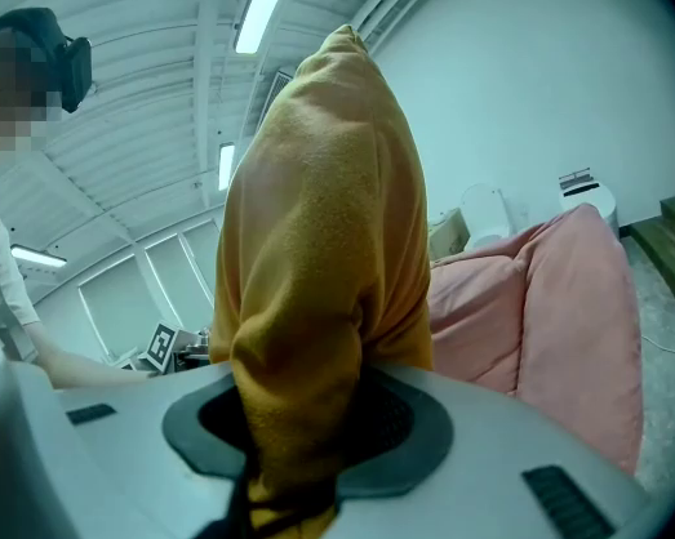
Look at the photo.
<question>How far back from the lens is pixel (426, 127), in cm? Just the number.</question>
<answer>157.2</answer>
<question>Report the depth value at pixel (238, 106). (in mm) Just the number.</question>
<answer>1663</answer>
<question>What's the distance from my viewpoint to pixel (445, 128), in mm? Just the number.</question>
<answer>1460</answer>
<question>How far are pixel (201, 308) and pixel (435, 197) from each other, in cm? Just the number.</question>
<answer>438.1</answer>
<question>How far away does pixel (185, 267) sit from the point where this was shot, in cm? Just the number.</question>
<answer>328.9</answer>
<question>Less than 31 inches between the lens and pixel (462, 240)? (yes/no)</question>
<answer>no</answer>
